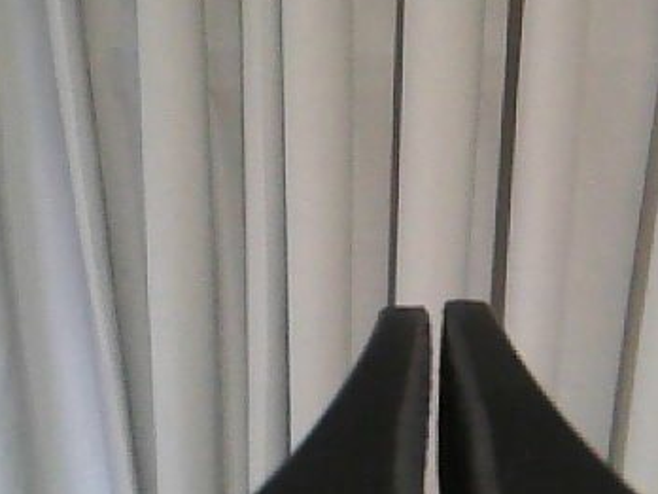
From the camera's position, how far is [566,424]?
88mm

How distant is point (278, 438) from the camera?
3.313 ft

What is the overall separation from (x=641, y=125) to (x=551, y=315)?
0.21 metres

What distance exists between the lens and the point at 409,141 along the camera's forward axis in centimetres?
87.0

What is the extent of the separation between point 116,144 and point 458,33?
342 millimetres

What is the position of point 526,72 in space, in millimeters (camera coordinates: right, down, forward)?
(178, -157, 827)

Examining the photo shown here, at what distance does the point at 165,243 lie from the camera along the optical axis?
93.1 centimetres

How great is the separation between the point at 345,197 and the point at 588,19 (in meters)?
0.28

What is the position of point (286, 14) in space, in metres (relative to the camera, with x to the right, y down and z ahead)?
(-0.038, -0.204, 0.817)

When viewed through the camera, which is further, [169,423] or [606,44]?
[169,423]

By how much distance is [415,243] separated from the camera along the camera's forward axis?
2.977ft

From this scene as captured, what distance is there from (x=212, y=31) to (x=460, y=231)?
0.30 m

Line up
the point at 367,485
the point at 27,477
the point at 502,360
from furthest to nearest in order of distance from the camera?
the point at 27,477
the point at 502,360
the point at 367,485

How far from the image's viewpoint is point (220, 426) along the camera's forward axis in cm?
105.4

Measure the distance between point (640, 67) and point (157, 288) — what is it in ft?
1.68

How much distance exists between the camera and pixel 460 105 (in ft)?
2.82

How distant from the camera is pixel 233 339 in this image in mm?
1007

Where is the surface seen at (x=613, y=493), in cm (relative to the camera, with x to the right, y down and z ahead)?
(2.3, 2.0, 7.7)

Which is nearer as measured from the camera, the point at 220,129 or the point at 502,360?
the point at 502,360

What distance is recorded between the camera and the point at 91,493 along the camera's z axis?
1.05 meters

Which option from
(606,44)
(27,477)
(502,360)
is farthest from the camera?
(27,477)

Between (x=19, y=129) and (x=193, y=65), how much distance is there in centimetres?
16.8

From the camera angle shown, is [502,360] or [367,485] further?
[502,360]
